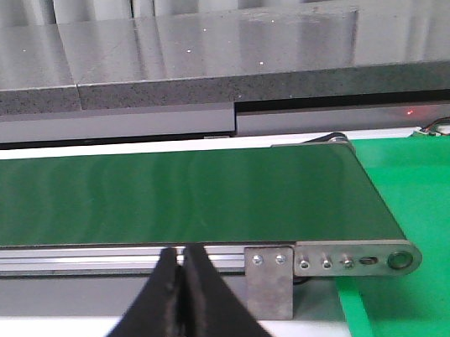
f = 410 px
Relative to the end effector, the green tray at (398, 316) falls on the right.
Measured against the claw, the metal bracket at (268, 264) lies right.
Measured along the approach axis, the fingertips are short of the metal bracket at (268, 264) by 0.152 metres.
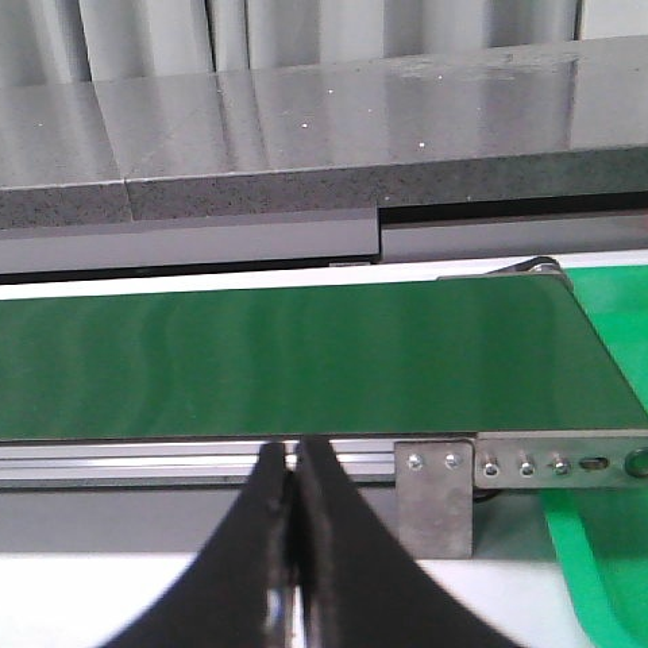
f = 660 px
Relative to the end effector, the green conveyor belt at (489, 351) falls on the right.
Measured against the claw, the metal bracket at (432, 469) lies right.
Measured along the approach axis, the fingertips are short of the green tray at (641, 552) by 0.151 metres.
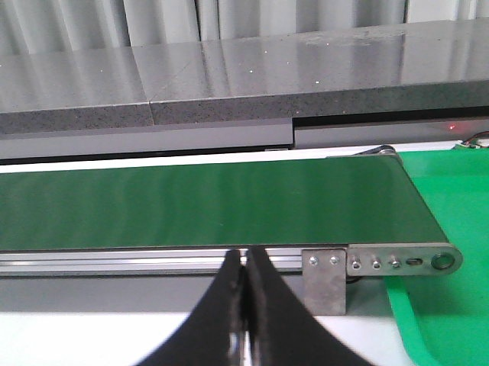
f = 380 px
Relative to the end effector, the green tray at (440, 312) falls on the right.
Measured against the claw, the metal bracket at (323, 264) lies right.
Measured along the approach axis, the fingertips are short of the metal bracket at (323, 264) by 0.153 metres.
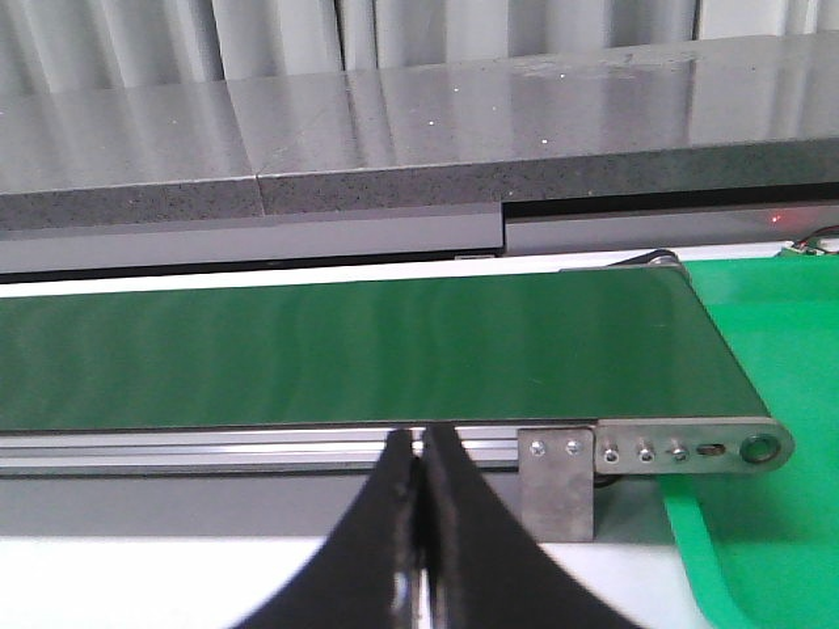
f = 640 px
Relative to the end effector, the green conveyor belt at (616, 341) falls on the right.
Measured against the claw, the green tray at (755, 536) lies right.
Measured along the approach axis, the fingertips are short of the green tray at (755, 536) by 0.151 metres.
